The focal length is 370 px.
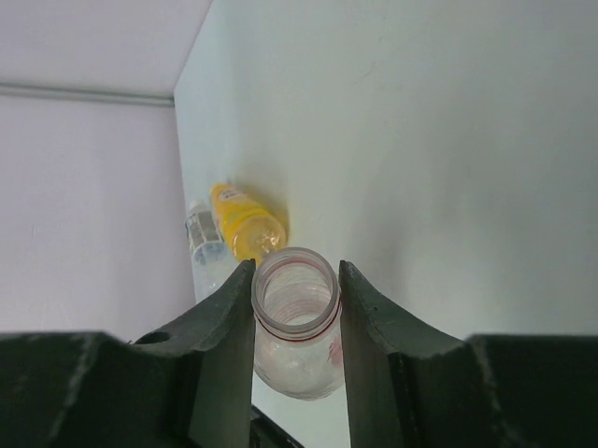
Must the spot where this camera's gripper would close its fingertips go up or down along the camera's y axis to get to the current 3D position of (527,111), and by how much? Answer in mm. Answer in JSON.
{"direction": "up", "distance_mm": 79}

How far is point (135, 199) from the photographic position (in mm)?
928

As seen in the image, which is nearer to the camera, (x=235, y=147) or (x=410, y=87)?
(x=410, y=87)

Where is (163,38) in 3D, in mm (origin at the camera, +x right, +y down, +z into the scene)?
(-280, -378, 728)

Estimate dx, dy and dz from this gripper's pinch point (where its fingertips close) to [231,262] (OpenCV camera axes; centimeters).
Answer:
(-11.9, 4.4, 46.4)

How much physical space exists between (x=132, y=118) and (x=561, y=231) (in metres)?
0.993

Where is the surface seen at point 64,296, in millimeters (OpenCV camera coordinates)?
(-551, 162, 833)

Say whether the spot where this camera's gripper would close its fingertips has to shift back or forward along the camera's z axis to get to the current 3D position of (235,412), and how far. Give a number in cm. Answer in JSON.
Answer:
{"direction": "back", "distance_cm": 5.9}

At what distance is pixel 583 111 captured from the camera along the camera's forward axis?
6.87 inches

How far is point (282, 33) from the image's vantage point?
422 mm

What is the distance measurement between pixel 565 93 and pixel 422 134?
92 millimetres

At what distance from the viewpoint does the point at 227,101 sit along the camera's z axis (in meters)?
0.603

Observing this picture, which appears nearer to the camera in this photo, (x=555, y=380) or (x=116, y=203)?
(x=555, y=380)

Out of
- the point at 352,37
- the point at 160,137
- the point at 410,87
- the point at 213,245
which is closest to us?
the point at 410,87

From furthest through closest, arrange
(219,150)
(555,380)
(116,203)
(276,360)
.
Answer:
(116,203) → (219,150) → (276,360) → (555,380)

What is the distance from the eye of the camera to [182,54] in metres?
0.792

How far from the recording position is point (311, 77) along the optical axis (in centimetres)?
37.8

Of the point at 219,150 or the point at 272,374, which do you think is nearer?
the point at 272,374

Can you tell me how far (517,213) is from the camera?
0.676ft

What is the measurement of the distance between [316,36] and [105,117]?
2.478 ft

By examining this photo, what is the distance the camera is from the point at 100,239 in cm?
88.1

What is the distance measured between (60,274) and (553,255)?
37.36 inches

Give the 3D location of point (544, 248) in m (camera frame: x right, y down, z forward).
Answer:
(0.130, 0.012, 0.195)

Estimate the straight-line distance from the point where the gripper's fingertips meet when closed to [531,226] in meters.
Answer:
0.138

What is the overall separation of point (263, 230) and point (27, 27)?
0.614m

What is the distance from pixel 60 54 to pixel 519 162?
34.52 inches

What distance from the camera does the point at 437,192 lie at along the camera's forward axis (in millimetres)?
253
